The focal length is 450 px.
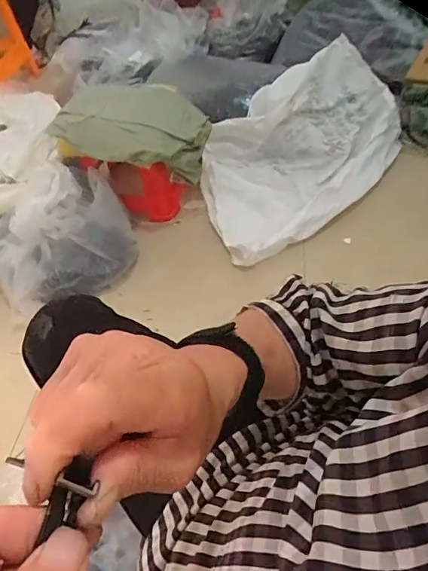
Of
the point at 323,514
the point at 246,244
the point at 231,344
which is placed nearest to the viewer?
the point at 323,514

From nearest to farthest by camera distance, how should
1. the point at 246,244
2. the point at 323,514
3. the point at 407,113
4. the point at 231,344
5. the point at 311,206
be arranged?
the point at 323,514, the point at 231,344, the point at 246,244, the point at 311,206, the point at 407,113

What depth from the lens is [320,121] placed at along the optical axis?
1393 mm

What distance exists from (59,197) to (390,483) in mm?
1161

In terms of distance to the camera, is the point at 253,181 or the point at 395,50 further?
the point at 395,50

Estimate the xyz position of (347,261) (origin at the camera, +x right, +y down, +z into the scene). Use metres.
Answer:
(0.409, -0.075, 1.391)

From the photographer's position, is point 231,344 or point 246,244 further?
point 246,244

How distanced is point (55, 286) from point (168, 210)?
0.418m

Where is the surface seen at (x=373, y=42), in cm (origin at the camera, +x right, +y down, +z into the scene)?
(52.4, -79.9, 149.6)

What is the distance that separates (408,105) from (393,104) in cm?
5.4

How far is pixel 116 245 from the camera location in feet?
3.924

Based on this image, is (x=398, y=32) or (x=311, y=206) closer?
(x=311, y=206)

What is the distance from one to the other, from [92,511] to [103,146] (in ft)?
3.643

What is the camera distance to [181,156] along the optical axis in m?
1.223

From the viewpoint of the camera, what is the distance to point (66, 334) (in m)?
0.546

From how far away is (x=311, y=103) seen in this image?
1386 mm

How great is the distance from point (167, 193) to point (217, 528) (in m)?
1.070

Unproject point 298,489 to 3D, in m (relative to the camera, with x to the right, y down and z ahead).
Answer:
(0.054, 0.130, 0.290)

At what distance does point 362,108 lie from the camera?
57.45 inches

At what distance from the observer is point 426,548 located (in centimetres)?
21.5

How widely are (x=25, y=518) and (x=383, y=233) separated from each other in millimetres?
1388

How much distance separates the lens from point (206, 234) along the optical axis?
4.423 feet

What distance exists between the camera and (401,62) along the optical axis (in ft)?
5.205
